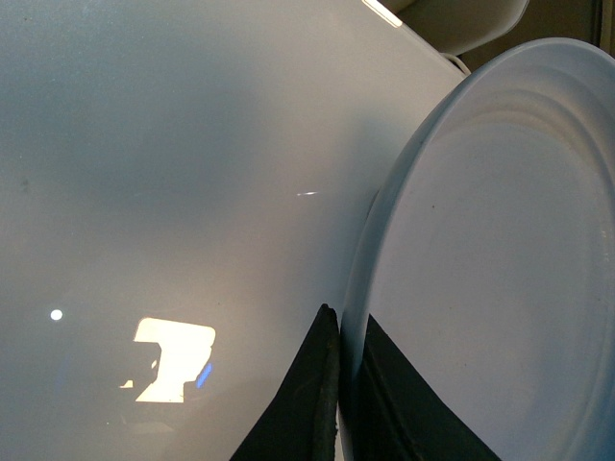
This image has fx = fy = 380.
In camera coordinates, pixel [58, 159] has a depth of 29.5 cm.
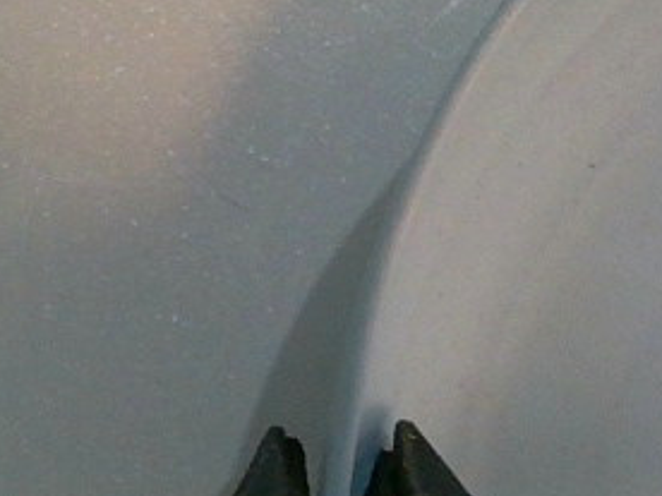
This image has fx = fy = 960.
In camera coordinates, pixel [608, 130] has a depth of 11.5 cm.
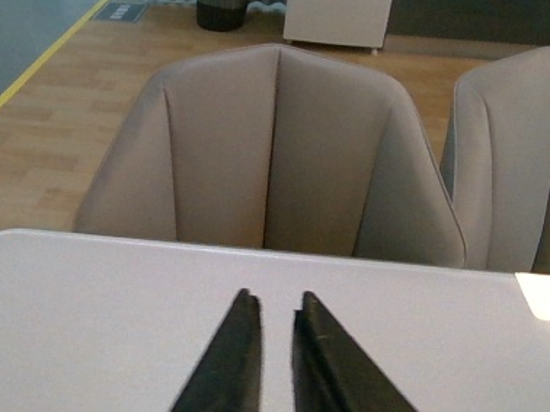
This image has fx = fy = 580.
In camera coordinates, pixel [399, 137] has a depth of 72.8 cm.
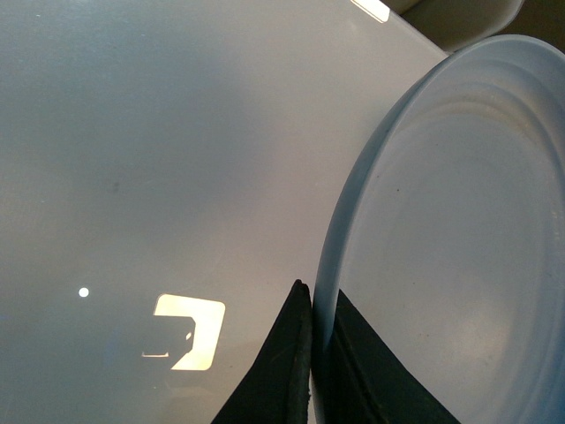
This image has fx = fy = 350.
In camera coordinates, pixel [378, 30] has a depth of 49.2 cm.
